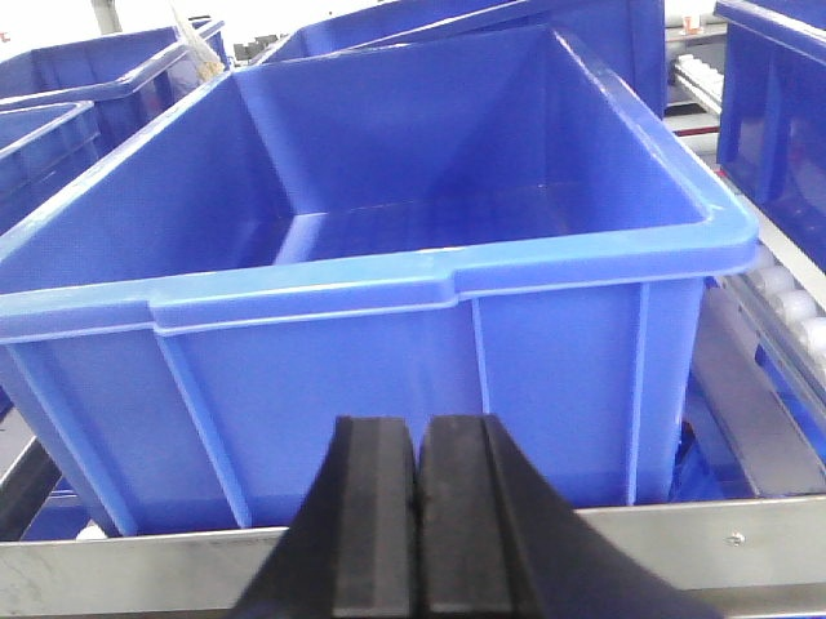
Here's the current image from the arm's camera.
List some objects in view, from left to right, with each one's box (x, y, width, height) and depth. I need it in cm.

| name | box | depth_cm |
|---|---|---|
| blue plastic bin | [0, 27, 756, 507] | 65.0 |
| blue plastic bin | [0, 21, 226, 131] | 69.8 |
| blue plastic bin | [716, 0, 110, 268] | 56.2 |

